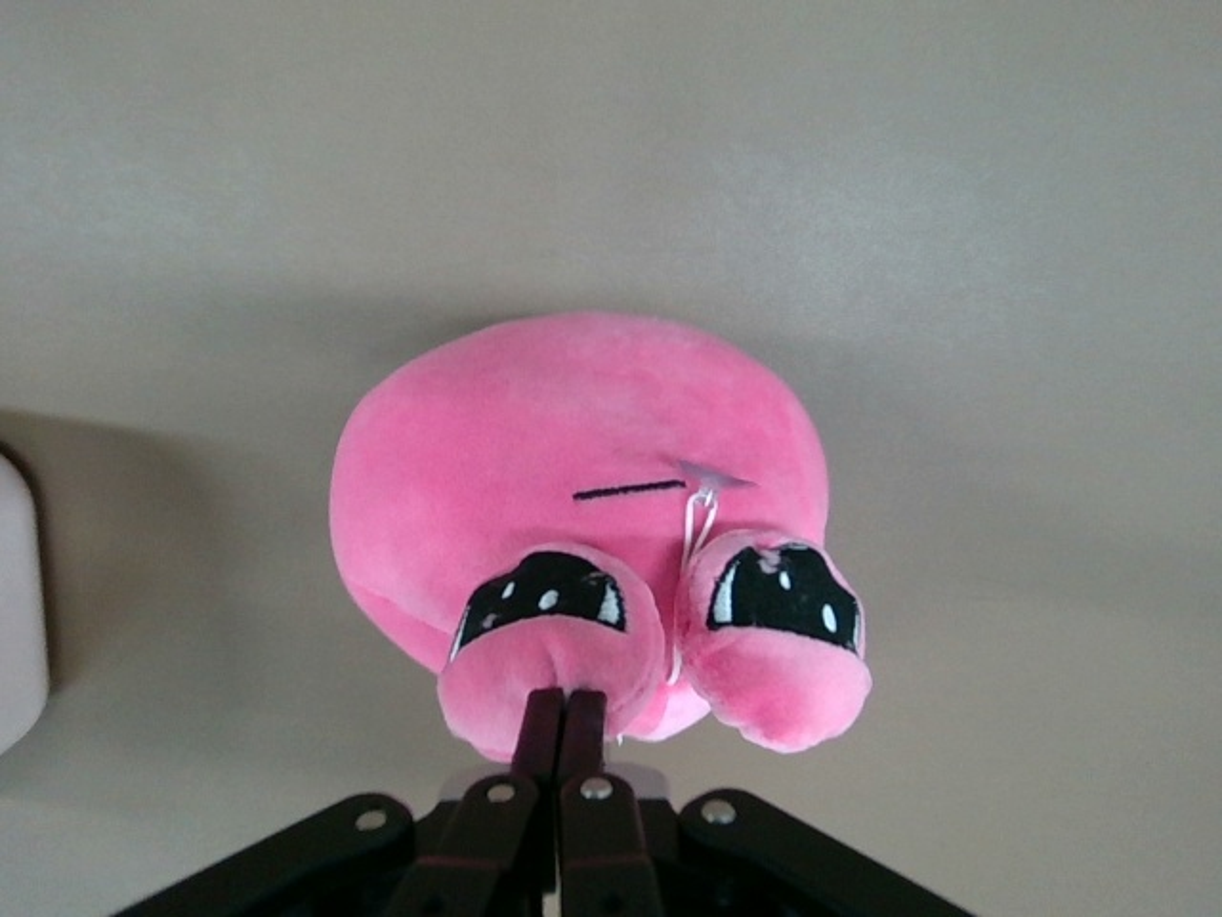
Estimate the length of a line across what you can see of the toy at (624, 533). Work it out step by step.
Real size ≈ 17.8 cm
Edges: (333, 543), (824, 527)
Size in the image = √((824 − 333)² + (543 − 527)²) = 491 px
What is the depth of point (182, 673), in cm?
44.6
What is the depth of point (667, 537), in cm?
21.8
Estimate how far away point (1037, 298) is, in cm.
35.3
